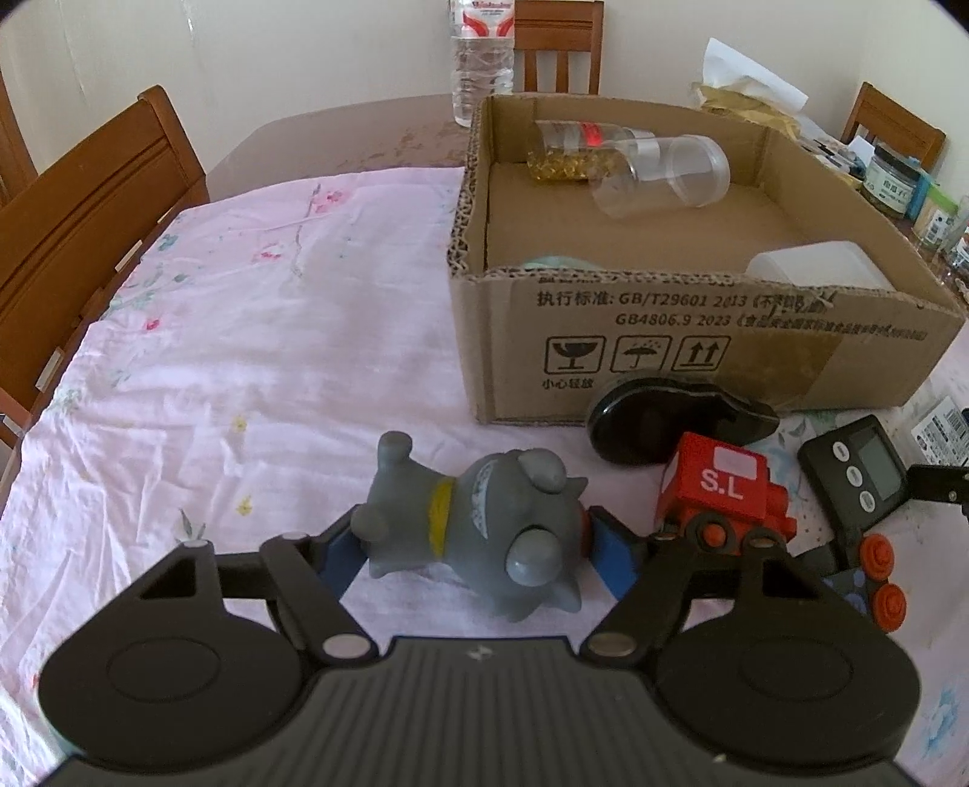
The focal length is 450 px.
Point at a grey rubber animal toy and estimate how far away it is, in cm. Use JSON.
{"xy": [506, 523], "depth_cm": 11.9}
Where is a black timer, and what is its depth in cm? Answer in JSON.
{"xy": [853, 465], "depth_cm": 15.4}
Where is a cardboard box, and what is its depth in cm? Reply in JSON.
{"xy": [674, 307], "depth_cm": 13.1}
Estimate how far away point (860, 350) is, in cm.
14.0
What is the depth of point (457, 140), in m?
0.386
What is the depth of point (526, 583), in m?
0.115
